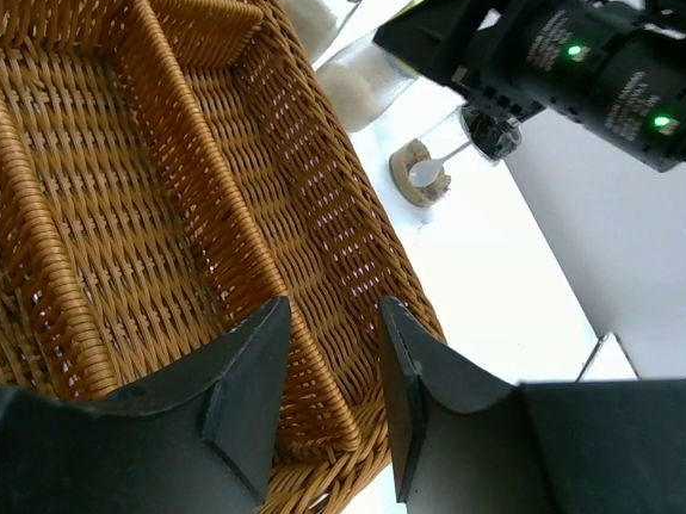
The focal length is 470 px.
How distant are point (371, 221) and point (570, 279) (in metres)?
0.53

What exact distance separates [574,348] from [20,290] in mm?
582

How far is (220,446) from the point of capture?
75mm

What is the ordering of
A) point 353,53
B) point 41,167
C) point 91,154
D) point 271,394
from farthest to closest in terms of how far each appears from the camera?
point 353,53, point 91,154, point 41,167, point 271,394

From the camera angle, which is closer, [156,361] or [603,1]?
[156,361]

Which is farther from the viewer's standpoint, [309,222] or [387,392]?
[309,222]

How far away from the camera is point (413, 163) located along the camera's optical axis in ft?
1.43

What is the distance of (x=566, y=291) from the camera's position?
0.64 meters

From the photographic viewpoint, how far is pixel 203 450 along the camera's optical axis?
67 mm

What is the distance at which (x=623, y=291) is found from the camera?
66.3 cm

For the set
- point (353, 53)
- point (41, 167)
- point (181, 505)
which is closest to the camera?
point (181, 505)

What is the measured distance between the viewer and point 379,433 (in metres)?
0.23

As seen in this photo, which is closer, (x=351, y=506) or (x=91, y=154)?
(x=91, y=154)

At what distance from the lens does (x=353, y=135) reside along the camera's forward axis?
42.7 centimetres

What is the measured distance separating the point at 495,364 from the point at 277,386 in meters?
0.35

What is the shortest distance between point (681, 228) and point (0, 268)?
719 millimetres

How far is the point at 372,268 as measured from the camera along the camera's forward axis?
29.9 centimetres

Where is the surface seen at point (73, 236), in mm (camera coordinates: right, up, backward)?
(-126, 10, -217)

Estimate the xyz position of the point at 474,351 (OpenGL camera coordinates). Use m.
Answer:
(0.120, -0.086, -0.423)

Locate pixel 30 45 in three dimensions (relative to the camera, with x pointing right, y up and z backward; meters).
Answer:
(-0.158, 0.107, -0.233)

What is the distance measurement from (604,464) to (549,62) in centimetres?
26.7

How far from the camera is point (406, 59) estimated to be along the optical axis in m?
0.30

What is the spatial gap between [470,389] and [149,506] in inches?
1.91
